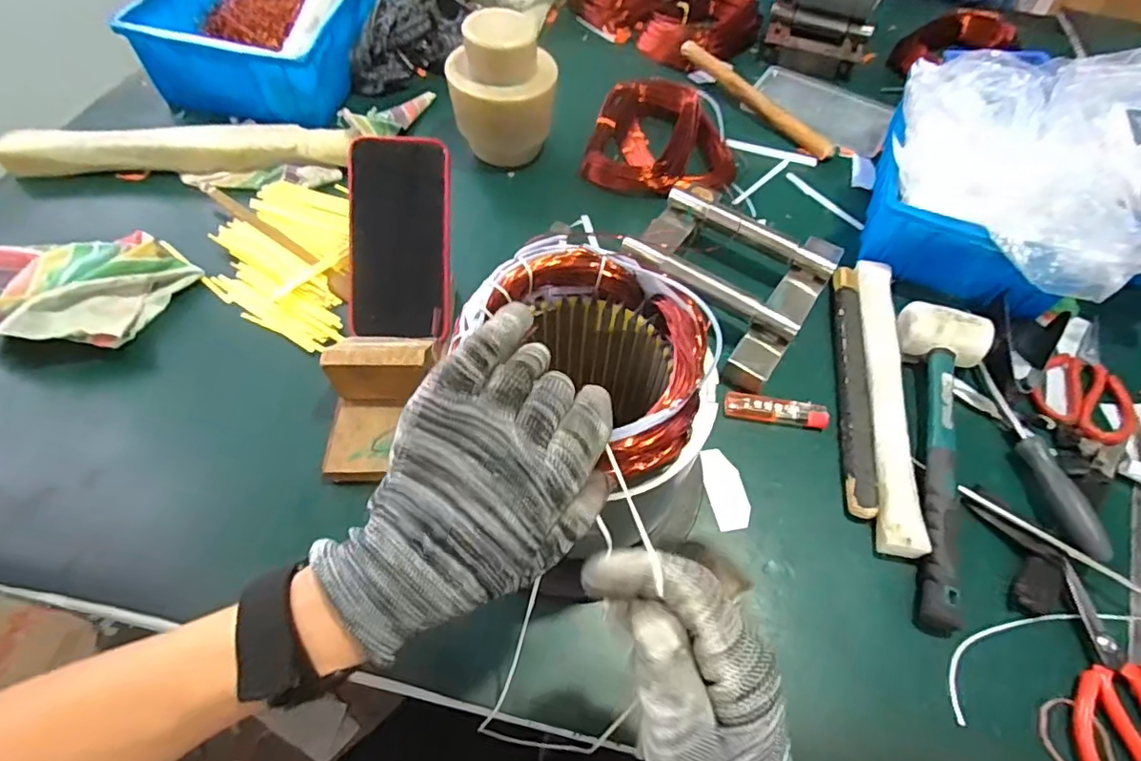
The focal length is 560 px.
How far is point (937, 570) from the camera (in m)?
0.425
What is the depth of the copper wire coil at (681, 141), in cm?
64.1
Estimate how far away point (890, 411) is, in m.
0.481
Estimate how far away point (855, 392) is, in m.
0.489
